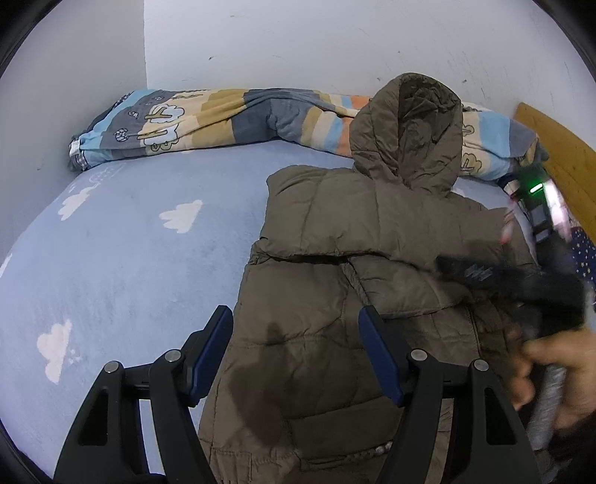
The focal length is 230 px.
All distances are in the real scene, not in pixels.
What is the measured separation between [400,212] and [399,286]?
0.304ft

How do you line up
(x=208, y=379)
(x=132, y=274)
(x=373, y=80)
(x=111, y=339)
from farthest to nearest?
(x=373, y=80)
(x=132, y=274)
(x=111, y=339)
(x=208, y=379)

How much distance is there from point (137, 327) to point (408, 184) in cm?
50.3

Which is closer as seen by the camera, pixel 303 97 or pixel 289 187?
pixel 289 187

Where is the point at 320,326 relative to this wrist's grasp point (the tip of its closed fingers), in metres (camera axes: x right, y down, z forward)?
(0.021, 0.034, 0.065)

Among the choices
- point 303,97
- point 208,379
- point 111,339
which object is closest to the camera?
point 208,379

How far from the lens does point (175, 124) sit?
1.564ft

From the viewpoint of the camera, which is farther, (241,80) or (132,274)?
(241,80)

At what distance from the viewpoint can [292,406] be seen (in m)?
0.149

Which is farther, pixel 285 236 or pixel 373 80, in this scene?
pixel 373 80

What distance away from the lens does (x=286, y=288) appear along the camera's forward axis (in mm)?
218

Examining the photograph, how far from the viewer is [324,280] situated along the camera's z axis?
22.8 centimetres

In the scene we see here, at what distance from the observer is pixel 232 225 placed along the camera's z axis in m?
0.321

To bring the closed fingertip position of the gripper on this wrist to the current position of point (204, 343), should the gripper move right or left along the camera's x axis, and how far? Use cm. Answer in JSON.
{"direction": "left", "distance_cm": 3.7}

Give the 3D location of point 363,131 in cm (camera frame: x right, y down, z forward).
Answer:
(12.5, -21.9, 37.4)

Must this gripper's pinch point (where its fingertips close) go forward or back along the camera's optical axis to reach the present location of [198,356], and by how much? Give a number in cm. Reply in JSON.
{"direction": "back", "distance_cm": 5.7}

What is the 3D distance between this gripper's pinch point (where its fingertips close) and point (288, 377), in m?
0.076

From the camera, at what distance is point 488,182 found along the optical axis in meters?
0.560

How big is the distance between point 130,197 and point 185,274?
0.270 metres

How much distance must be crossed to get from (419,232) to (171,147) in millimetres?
599

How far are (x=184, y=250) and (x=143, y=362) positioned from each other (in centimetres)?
15.6

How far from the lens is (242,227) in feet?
1.048

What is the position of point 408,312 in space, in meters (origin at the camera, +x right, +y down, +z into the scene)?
(0.103, 0.059, 0.188)

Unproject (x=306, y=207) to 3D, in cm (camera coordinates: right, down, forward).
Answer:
(1.1, -4.5, 24.3)

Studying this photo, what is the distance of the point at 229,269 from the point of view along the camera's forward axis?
0.869 ft

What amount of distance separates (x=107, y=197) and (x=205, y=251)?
1.097ft

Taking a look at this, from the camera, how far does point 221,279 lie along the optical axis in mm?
254
